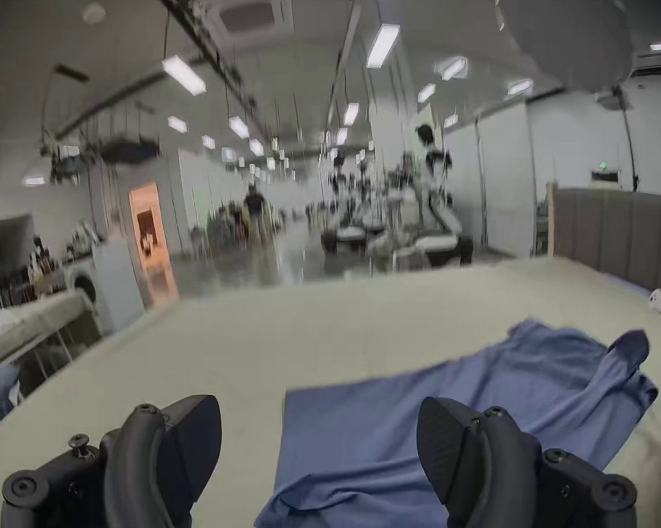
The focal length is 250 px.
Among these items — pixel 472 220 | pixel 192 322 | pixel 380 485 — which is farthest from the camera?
pixel 472 220

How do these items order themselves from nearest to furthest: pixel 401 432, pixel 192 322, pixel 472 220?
pixel 401 432 < pixel 192 322 < pixel 472 220

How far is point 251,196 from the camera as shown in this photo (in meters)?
6.752

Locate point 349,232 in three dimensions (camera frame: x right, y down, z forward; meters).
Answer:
(0.305, -0.504, 3.996)

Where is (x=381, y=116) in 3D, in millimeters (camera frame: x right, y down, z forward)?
(1307, -3743, 5642)

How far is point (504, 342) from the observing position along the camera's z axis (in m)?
0.425

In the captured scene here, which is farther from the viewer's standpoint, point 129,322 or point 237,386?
point 129,322

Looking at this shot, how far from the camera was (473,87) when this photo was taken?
665.4 centimetres

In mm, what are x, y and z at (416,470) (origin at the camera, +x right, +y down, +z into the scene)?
(101, 229, 209)

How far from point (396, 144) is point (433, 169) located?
4.036 meters

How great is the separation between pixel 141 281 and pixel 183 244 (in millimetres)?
2438

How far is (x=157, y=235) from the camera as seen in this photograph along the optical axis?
253.16 inches

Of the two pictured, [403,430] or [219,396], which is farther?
[219,396]

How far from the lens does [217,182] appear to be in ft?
24.253

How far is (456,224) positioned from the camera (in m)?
2.569

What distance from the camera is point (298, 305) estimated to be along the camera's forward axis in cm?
78.9

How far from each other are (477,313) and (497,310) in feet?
0.211

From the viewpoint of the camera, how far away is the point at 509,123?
86.63 inches

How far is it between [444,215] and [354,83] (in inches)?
247.53

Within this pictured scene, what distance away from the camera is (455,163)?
369.5 centimetres

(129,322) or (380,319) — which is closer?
(380,319)

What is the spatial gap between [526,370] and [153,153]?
845.2 cm

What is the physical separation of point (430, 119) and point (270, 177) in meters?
5.606
